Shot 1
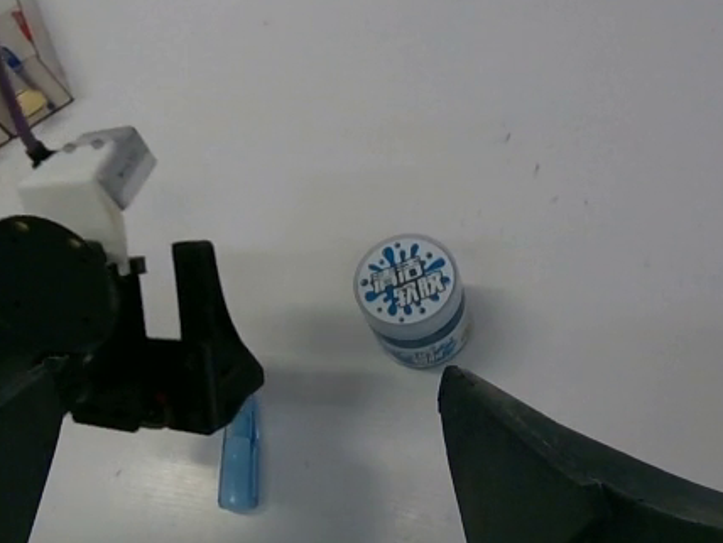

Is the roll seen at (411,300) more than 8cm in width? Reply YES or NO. NO.
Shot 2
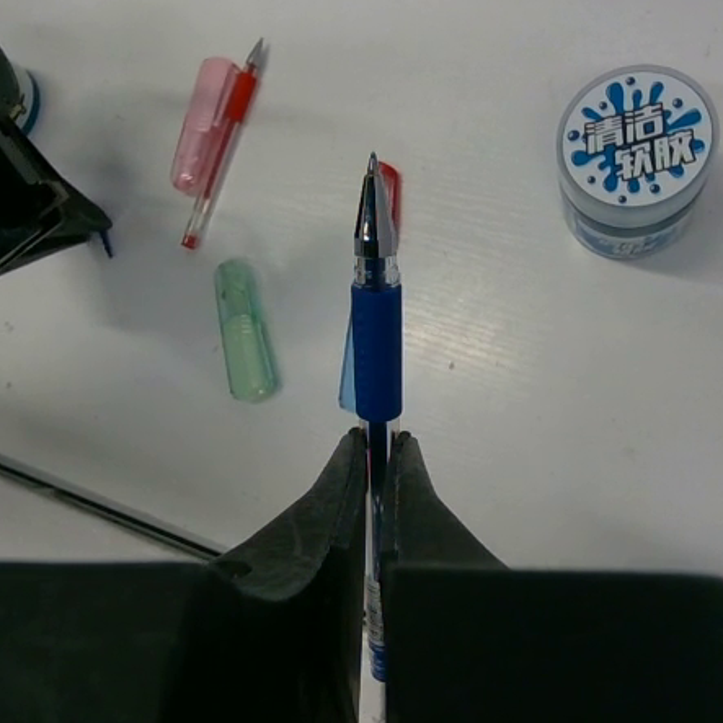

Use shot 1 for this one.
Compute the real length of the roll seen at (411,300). Measured along its longest side, the roll seen at (411,300) is about 8.9cm.
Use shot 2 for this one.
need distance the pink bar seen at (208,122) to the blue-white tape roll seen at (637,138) The distance from the pink bar seen at (208,122) to the blue-white tape roll seen at (637,138) is 25.8cm.
